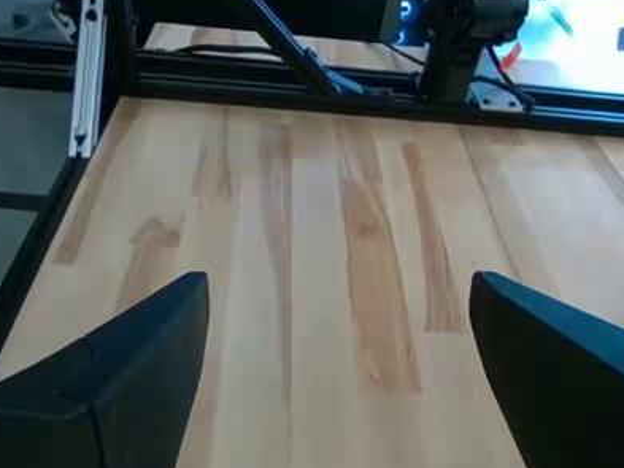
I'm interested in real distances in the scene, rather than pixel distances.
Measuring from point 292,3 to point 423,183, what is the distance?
3.517 feet

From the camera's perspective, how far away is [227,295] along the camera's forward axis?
38.0 centimetres

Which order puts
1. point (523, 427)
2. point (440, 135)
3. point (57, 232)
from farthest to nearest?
point (440, 135), point (57, 232), point (523, 427)

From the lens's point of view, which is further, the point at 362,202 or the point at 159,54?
the point at 159,54

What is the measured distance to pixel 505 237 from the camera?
459 mm

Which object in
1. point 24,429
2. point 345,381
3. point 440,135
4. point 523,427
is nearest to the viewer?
point 24,429

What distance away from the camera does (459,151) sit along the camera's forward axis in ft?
1.778

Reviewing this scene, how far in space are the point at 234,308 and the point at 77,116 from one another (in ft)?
0.812

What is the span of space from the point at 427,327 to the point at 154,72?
407 millimetres

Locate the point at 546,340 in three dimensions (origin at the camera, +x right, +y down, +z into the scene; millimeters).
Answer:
(37, 17, 82)

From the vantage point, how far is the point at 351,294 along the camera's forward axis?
1.295 feet

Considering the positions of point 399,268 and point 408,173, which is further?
point 408,173

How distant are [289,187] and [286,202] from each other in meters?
0.020

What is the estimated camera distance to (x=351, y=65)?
646 mm

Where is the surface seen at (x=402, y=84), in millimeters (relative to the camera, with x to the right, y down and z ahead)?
(106, -175, 599)

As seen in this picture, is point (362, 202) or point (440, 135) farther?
point (440, 135)

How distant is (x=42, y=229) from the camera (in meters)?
0.401

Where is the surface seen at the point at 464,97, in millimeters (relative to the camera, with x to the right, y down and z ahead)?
(169, -152, 570)

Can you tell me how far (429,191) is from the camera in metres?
0.492

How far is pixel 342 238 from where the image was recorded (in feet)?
1.424

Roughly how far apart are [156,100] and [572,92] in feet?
1.631

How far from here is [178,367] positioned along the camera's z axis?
85 millimetres

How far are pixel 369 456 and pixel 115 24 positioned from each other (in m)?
0.439
